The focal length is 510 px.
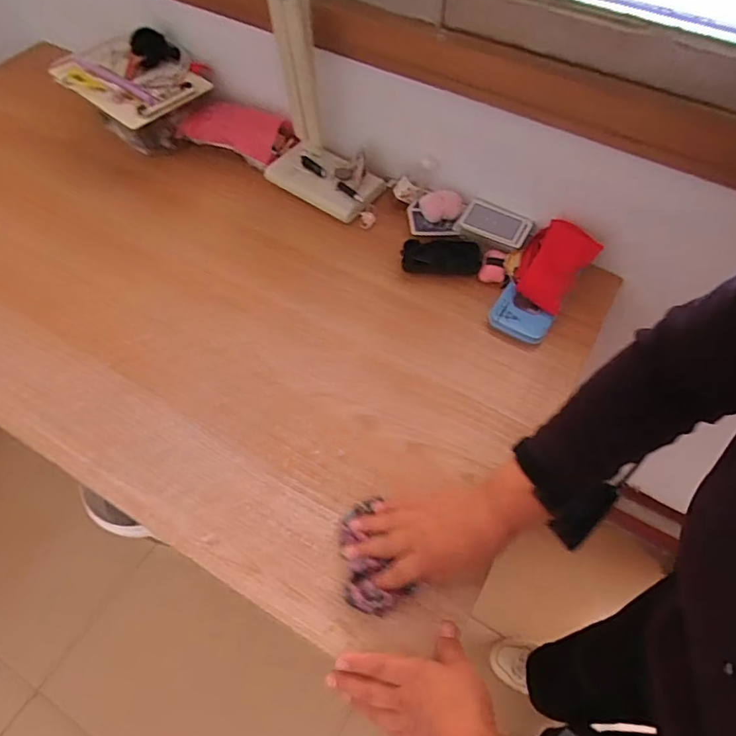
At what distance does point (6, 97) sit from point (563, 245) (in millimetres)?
1000

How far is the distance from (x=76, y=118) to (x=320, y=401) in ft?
2.279

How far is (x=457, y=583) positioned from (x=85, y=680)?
1.013 meters

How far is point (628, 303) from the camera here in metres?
0.703

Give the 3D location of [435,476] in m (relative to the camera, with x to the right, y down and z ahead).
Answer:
(0.076, 0.121, 0.564)

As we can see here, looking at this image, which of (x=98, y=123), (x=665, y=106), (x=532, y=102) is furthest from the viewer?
(x=98, y=123)

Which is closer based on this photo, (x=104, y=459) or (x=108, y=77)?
(x=104, y=459)

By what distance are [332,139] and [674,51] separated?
454 millimetres

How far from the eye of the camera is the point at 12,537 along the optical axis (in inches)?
53.04

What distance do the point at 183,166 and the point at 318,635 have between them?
70.5 centimetres

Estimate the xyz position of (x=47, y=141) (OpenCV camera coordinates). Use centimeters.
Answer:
(-53.4, -37.8, 87.5)

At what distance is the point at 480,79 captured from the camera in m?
0.608

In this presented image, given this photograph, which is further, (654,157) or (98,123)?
(98,123)

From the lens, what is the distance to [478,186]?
72.7 centimetres

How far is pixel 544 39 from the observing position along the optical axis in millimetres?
551

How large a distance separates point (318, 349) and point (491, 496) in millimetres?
292

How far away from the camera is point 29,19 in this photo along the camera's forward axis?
104.1 centimetres

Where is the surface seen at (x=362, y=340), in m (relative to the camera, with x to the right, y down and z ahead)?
(-0.007, -0.036, 0.658)

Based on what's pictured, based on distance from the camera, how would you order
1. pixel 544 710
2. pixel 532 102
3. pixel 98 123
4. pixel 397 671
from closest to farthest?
pixel 397 671
pixel 532 102
pixel 98 123
pixel 544 710

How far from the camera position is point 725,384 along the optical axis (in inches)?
14.95

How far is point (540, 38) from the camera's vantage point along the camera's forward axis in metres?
0.552

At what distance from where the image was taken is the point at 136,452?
58.5cm

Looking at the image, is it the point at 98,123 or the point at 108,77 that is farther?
the point at 98,123
